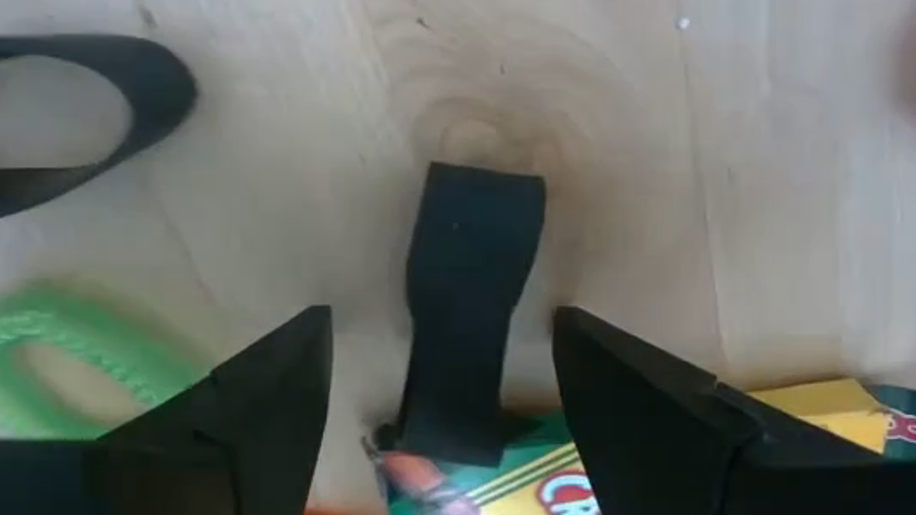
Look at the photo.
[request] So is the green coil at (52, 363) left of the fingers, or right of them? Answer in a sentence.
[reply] To reach the green coil at (52, 363), the hand has to go left.
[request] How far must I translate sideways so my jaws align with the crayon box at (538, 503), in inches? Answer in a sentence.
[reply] I need to move sideways to line up with the crayon box at (538, 503), and the move is 0.8 in right.
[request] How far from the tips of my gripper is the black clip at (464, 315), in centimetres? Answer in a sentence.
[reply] The black clip at (464, 315) is located 2.2 cm from the end effector's fingertips.
